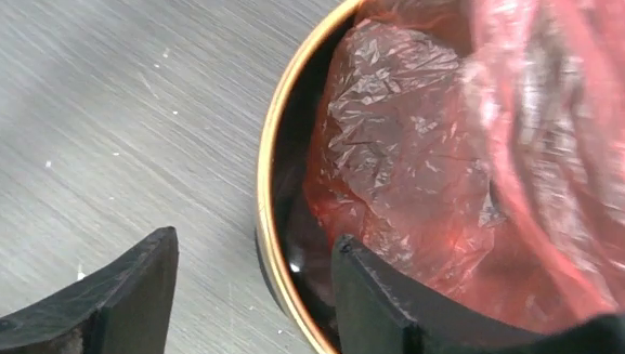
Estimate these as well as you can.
[request] Is the spot at (202, 202) less than 0.23 m from the camera?
[reply] no
[request] Is the spot at (239, 126) less than 0.9 m from the camera?
[reply] yes
[request] Is the spot at (247, 295) less than 0.2 m from the camera?
[reply] no
